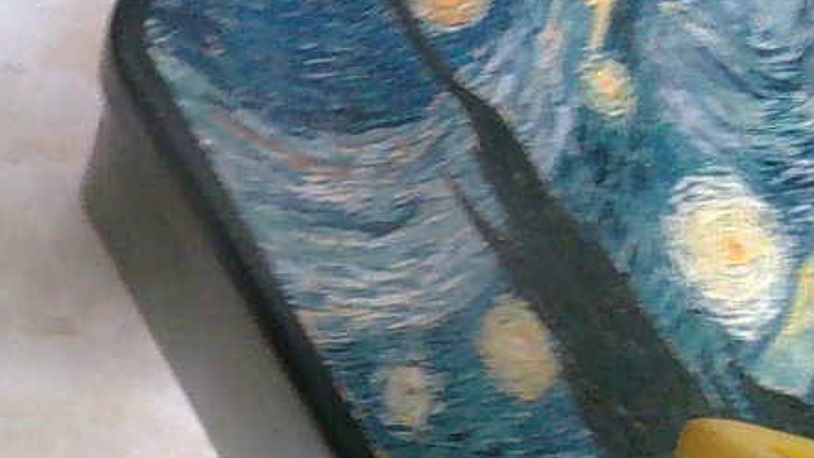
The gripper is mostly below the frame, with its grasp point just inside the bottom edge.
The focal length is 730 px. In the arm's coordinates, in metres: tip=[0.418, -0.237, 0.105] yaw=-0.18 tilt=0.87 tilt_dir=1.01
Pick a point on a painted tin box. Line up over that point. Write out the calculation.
Painted tin box: at (512, 152)
Where the gripper would land: (278, 450)
Offset right in the image ≈ 0.038 m
Offset up in the image ≈ 0.048 m
Image right, in the arm's axes = (cos(yaw), sin(yaw)) = (cos(-0.18), sin(-0.18)) = (0.984, -0.179)
Image up, in the arm's axes = (-sin(yaw), cos(yaw)) = (0.179, 0.984)
Move = offset right × image right + offset up × image up = 0.038 × (0.984, -0.179) + 0.048 × (0.179, 0.984) = (0.046, 0.040) m
Goal = tip + move = (0.418, -0.237) + (0.046, 0.040) = (0.464, -0.197) m
Distance to move = √(0.046² + 0.040²) = 0.061 m
Already lined up (within 0.02 m)? 0.061 ≥ 0.02, so no
